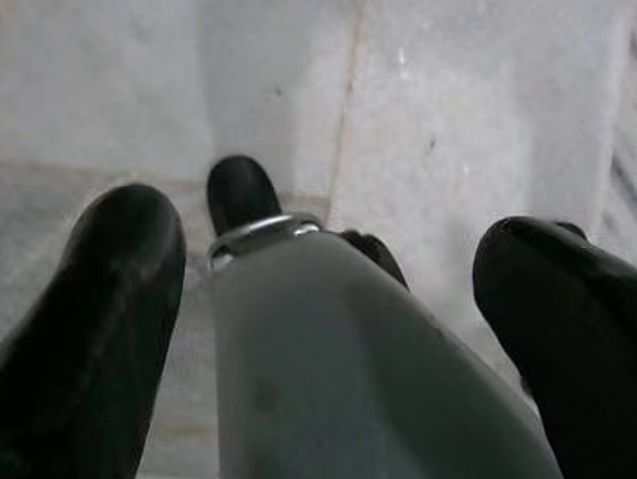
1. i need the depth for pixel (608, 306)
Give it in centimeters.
About 7.2 centimeters.
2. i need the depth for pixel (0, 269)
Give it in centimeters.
About 59.1 centimeters.
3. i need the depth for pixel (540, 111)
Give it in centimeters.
About 62.9 centimeters.
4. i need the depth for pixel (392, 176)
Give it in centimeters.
About 62.0 centimeters.
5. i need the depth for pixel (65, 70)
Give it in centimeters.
About 57.6 centimeters.
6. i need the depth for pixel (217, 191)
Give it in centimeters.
About 59.2 centimeters.
